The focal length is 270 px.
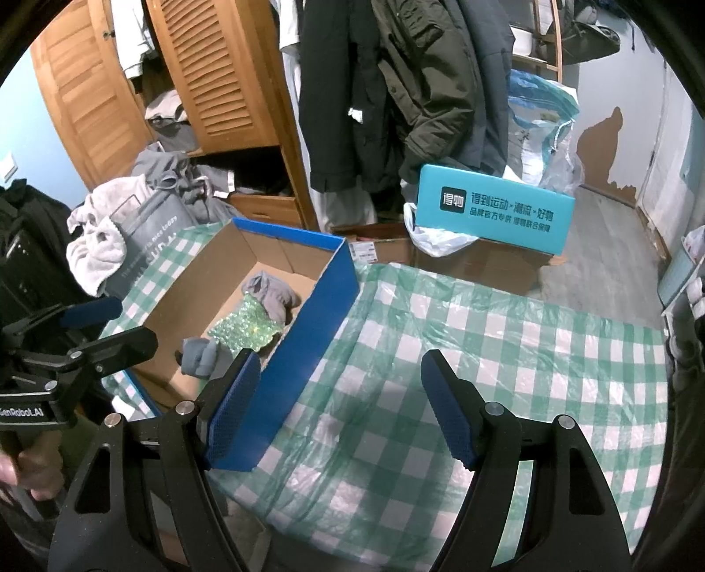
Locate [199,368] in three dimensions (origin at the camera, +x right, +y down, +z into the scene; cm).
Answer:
(-18.3, 10.9, 30.5)

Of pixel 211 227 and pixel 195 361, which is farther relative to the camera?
pixel 211 227

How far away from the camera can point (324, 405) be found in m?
0.31

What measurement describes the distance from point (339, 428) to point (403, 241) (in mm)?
592

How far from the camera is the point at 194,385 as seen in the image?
1.199ft

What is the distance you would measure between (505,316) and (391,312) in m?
0.17

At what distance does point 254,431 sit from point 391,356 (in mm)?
197

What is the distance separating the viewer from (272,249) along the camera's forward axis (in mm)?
438

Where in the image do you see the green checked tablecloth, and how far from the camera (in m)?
(506, 343), 0.326 m

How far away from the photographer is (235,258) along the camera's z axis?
460 millimetres

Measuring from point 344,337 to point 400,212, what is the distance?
2.224 feet

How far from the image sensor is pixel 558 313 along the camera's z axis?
0.31m

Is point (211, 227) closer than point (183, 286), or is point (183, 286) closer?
point (183, 286)

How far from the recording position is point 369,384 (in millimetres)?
323

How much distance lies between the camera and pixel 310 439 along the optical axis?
28.3 centimetres

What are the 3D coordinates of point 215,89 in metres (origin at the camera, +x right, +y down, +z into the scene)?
(-0.397, -0.615, 0.625)

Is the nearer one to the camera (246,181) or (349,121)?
(349,121)

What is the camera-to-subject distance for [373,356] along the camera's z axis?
0.34 meters
